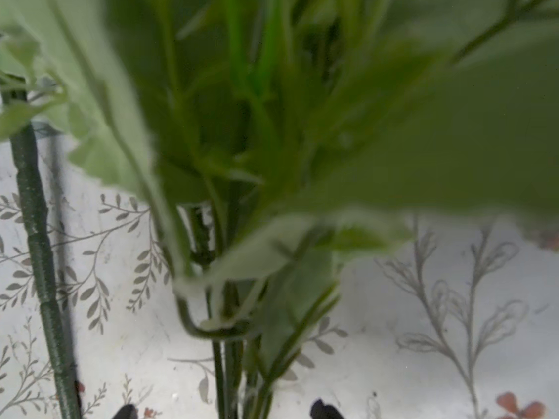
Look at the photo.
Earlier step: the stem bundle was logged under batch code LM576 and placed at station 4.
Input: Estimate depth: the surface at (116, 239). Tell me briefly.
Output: In this image, the depth of the surface at (116, 239) is roughly 0.131 metres.
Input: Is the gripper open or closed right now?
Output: It looks open, with two dark tips apart at the bottom edge.
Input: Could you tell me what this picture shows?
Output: A close-up of a bunch of green leaves and stems over a white surface with a grey leafy pattern and touches of reddish flowers, with another green stem off to the left.
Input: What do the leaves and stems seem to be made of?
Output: They look like plastic and fabric, as in an artificial plant.
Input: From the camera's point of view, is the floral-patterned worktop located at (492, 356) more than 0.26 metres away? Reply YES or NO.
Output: NO
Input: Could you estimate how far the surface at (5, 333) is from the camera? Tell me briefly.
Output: The surface at (5, 333) sits 0.134 metres from the camera.
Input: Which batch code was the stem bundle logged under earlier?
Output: LM576
